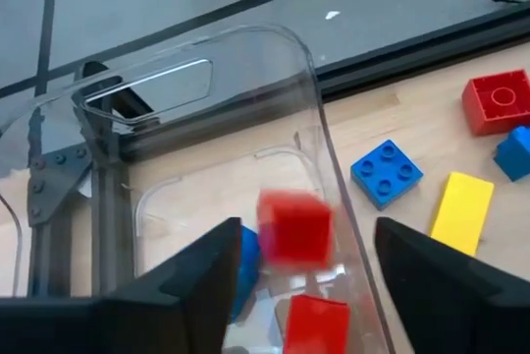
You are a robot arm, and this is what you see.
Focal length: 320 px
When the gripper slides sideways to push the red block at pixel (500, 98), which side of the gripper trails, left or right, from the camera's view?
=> left
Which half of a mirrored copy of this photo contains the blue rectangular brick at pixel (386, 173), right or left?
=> left
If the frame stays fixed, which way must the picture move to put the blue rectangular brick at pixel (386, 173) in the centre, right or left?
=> left
